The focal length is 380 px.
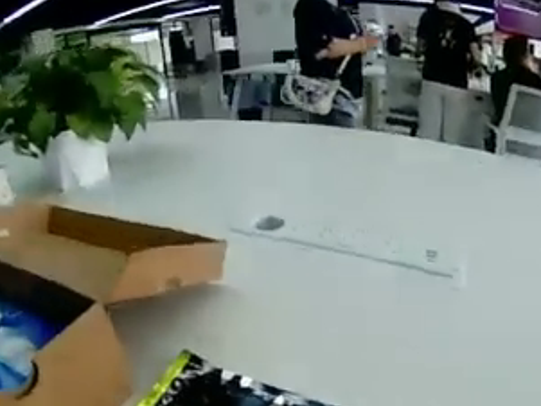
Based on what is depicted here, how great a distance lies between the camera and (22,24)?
201.39 inches

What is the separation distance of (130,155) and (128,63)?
290 mm

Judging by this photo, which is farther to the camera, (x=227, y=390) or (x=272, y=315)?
(x=272, y=315)

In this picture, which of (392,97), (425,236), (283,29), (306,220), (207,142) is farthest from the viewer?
(283,29)

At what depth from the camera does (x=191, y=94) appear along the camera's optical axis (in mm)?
5939

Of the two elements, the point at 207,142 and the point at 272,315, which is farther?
the point at 207,142

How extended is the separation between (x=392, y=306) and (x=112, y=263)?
0.29 meters

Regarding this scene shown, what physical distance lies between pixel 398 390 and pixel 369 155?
59.2 centimetres

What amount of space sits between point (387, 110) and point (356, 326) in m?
2.94

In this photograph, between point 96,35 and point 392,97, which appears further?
point 96,35

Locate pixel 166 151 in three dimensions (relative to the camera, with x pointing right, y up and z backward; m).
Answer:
(-0.246, 0.129, -0.886)

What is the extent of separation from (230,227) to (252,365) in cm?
24.1

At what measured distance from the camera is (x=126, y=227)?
1.338 ft

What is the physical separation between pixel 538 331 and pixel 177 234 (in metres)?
0.38

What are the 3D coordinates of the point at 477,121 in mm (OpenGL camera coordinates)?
(1508, 663, -2462)

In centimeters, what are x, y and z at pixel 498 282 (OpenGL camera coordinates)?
(25.7, -7.6, -36.3)

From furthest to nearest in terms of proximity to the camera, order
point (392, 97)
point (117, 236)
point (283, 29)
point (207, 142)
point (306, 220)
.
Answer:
1. point (283, 29)
2. point (392, 97)
3. point (207, 142)
4. point (306, 220)
5. point (117, 236)

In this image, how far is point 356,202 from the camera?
1.830 feet

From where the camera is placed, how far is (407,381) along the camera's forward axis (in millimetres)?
255

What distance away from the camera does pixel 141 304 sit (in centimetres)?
35.5

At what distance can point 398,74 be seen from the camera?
9.273ft

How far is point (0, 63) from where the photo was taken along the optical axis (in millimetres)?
5018

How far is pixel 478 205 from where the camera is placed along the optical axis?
548mm
